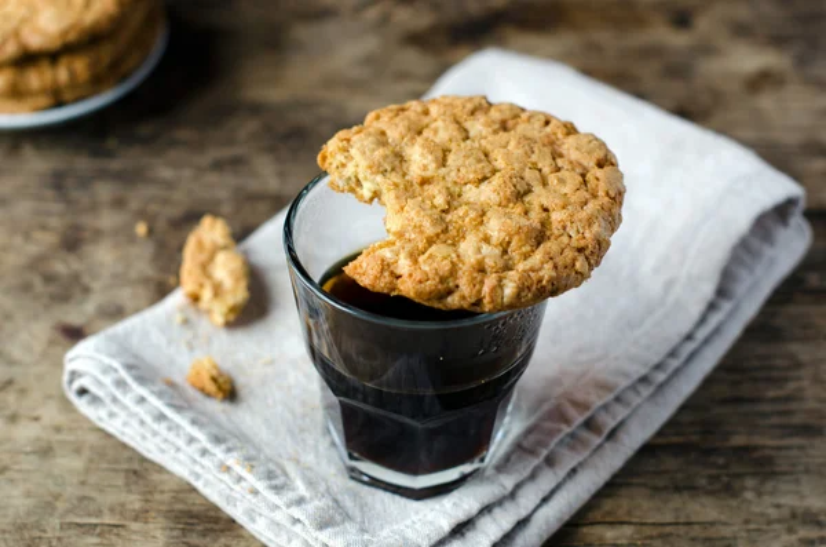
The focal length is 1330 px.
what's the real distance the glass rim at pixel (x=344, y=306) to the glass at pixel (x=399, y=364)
approx 2.5 centimeters
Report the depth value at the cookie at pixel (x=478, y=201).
Around 37.2 centimeters.
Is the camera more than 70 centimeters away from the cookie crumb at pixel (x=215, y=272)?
no
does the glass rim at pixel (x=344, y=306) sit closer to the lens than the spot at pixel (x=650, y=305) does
yes
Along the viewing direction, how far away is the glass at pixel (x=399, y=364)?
37.3 centimeters from the camera.
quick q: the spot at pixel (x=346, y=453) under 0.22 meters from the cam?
no
